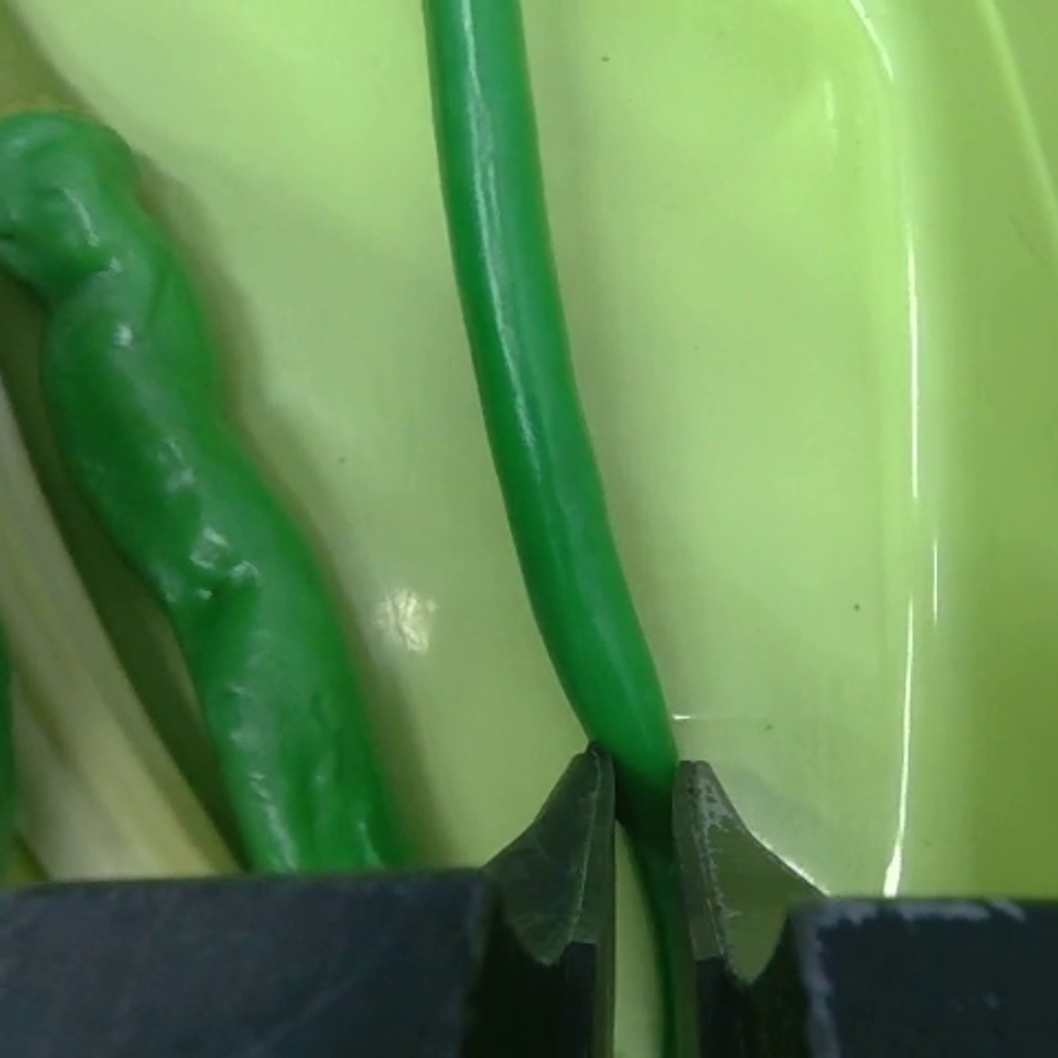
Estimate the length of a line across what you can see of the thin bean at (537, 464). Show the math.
Actual span ≈ 1.4 cm
Edge pixels: (497, 473), (592, 453)
Span in pixels = √((592 - 497)² + (473 - 453)²) = 97 px
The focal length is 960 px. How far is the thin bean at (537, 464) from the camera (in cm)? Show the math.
Distance = focal length · actual span / span in pixels = 960 · 1.4 / 97 = 13.9 cm
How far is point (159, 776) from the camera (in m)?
0.129
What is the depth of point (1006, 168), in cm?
15.8
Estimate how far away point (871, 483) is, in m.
0.169
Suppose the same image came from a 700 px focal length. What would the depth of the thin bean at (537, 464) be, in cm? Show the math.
Distance = focal length · actual span / span in pixels = 700 · 1.4 / 97 = 10.1 cm
